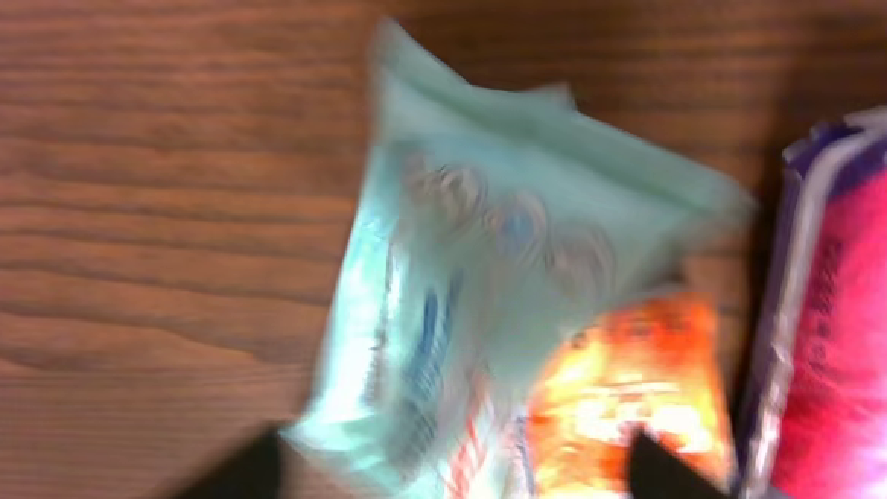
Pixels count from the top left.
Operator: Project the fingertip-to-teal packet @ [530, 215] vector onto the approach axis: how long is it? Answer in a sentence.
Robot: Along where the gripper points, the separation between its tips and the teal packet @ [530, 215] is 6.9 cm.
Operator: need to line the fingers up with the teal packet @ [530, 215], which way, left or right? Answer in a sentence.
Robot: Measured against the claw, the teal packet @ [530, 215] lies right.
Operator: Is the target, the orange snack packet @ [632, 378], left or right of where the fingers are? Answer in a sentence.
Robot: Aligning the TCP with the orange snack packet @ [632, 378] requires a shift to the right.
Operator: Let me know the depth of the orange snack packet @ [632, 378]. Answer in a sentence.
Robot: The distance from the camera to the orange snack packet @ [632, 378] is 12.0 cm.
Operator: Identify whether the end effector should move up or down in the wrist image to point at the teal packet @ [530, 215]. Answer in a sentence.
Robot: In the camera picture, the vertical way to aim at the teal packet @ [530, 215] is up.
